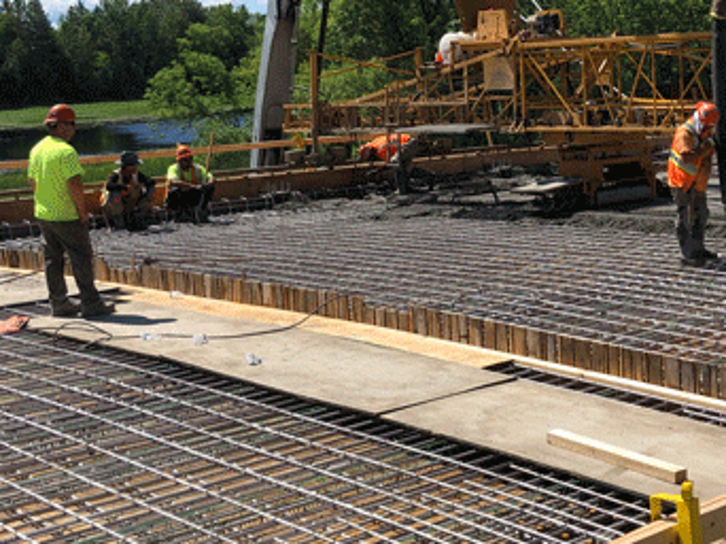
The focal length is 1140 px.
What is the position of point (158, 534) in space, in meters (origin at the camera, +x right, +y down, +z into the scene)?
(-0.87, 1.12, 5.32)

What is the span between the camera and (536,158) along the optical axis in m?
21.8

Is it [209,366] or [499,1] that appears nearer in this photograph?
[209,366]

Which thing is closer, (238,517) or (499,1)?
(238,517)

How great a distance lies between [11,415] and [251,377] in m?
1.42

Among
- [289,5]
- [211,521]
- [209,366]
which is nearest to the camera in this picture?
[211,521]

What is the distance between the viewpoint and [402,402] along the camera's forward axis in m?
6.67

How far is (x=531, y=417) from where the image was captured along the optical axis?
626 cm

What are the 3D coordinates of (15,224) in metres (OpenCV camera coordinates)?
(-4.99, -0.75, 17.44)

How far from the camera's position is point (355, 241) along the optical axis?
14578 mm

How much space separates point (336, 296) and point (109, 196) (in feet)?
29.0

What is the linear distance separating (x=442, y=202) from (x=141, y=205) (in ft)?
14.9

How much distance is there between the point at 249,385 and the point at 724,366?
3.03 meters

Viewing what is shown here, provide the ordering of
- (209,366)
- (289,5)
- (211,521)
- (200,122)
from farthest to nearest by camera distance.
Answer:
1. (200,122)
2. (289,5)
3. (209,366)
4. (211,521)

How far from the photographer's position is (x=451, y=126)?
18201mm

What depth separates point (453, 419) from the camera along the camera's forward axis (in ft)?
20.7

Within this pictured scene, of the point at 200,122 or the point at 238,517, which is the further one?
the point at 200,122

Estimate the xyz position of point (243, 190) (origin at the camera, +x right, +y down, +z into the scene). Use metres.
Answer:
(-1.99, -1.41, 19.64)

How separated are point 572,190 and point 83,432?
1061 centimetres

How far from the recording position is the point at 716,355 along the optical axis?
790cm

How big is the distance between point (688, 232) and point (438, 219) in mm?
5525

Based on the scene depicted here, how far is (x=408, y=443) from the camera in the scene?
626 cm

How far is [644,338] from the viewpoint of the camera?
8484 mm
